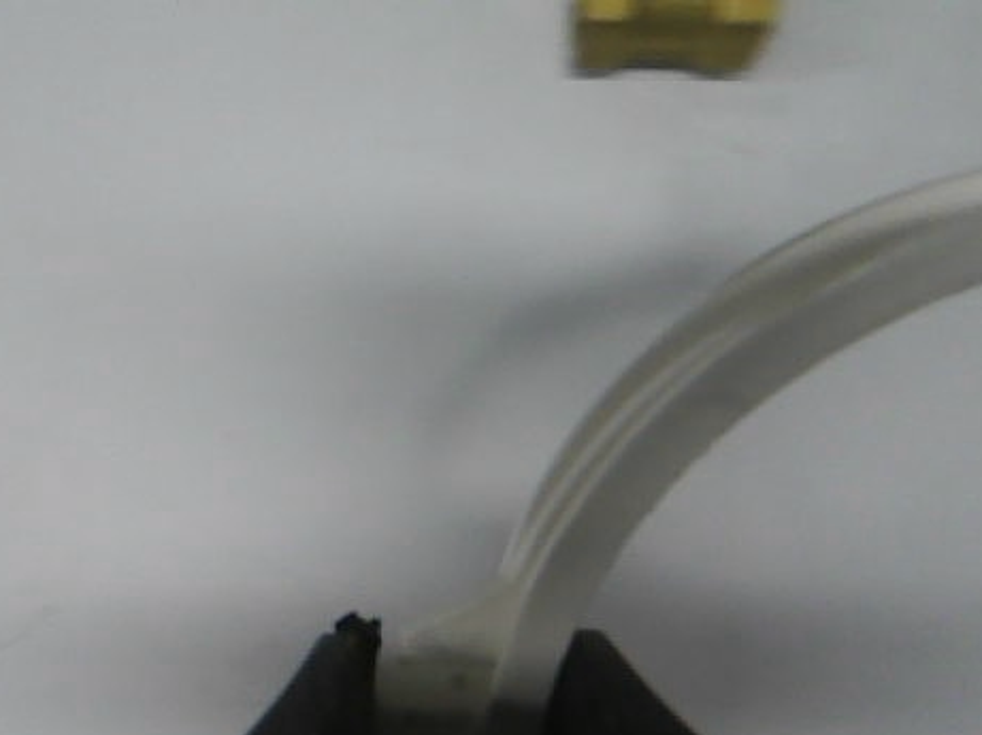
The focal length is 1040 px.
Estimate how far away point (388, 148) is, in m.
0.20
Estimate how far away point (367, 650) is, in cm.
11.8
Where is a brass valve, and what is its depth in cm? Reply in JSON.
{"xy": [710, 37], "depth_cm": 19.1}
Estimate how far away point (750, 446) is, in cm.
21.1
